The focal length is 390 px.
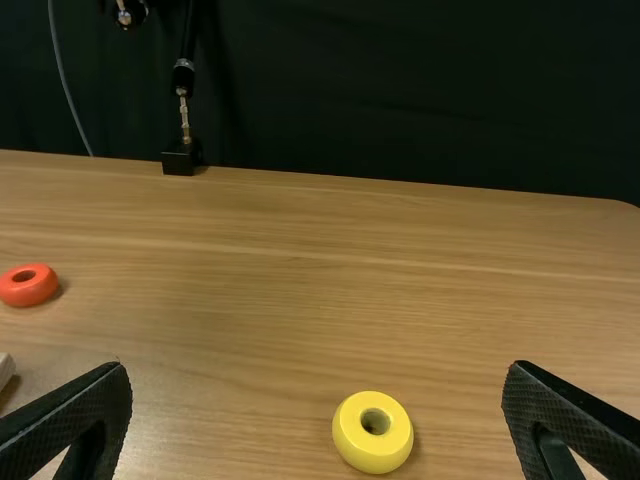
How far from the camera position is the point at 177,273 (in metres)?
0.378

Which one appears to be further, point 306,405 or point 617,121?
point 617,121

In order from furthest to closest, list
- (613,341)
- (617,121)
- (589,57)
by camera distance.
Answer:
(617,121) → (589,57) → (613,341)

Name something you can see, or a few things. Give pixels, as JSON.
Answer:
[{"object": "orange ring", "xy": [30, 294]}, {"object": "yellow ring", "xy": [372, 455]}]

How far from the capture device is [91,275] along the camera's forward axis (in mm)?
369

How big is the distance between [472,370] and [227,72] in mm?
592

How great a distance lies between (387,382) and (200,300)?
0.574 ft

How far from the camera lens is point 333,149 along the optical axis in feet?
2.290

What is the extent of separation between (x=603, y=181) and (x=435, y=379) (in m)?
0.597

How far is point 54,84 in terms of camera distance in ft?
2.244

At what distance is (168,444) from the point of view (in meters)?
0.234

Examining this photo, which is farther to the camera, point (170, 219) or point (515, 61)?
point (515, 61)

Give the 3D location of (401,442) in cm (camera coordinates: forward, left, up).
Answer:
(22.4, -5.1, -11.7)

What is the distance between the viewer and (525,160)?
0.664 meters

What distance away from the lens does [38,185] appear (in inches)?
20.70

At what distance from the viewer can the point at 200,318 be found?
0.328 meters

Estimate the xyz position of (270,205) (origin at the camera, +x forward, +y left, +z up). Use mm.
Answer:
(514, 57, 48)

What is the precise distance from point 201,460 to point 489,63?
2.131ft
